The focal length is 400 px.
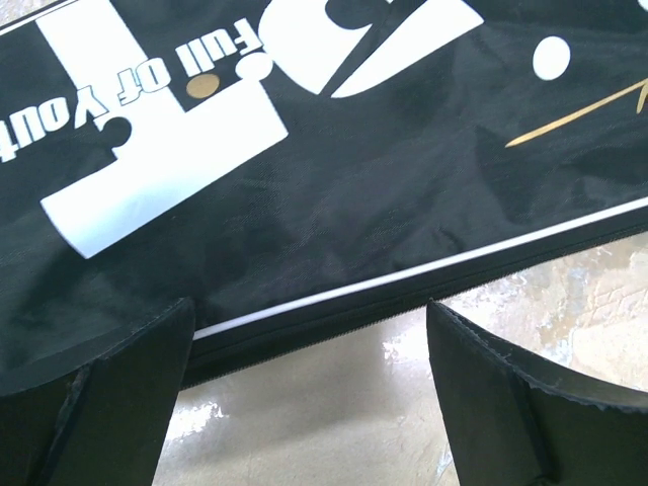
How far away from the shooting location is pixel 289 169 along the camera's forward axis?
6.47 inches

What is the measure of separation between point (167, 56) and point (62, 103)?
50 millimetres

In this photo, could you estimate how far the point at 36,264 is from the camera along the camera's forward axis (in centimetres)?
15.3

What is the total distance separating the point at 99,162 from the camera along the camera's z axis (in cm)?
16.6

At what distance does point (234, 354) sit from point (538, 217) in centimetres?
13.7

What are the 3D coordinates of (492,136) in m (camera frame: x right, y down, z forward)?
(0.072, -0.049, 0.174)

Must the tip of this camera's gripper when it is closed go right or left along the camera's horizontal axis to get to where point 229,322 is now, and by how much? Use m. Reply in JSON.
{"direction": "left", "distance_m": 0.030}

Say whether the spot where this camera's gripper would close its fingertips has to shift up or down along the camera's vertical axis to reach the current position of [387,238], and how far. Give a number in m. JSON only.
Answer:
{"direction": "up", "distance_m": 0.028}

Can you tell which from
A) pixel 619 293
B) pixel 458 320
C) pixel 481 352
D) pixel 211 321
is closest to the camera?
pixel 481 352

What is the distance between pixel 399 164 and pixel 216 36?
0.103 metres

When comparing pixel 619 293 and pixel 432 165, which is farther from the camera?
pixel 619 293

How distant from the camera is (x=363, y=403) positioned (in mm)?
177

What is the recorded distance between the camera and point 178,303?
138 millimetres

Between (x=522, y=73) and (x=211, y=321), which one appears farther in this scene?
(x=522, y=73)

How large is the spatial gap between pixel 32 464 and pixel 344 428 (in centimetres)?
12.9

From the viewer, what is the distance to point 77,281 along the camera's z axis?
0.500 feet

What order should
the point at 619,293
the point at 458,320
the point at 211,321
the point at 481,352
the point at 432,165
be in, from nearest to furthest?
the point at 481,352
the point at 458,320
the point at 211,321
the point at 432,165
the point at 619,293

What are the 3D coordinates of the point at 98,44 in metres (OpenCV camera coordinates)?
(-0.105, -0.092, 0.177)

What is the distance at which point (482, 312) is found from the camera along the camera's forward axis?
0.188 metres

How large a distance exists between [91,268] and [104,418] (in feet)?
0.275

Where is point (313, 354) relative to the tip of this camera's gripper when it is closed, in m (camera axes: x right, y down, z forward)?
(0.001, 0.024, 0.027)

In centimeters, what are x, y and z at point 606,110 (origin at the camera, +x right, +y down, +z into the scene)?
(12.8, -6.3, 18.0)

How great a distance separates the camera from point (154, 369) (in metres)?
0.114

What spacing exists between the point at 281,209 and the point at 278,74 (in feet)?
0.208

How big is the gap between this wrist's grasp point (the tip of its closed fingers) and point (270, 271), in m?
0.022

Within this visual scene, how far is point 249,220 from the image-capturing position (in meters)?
0.159

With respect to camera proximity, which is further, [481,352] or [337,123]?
[337,123]
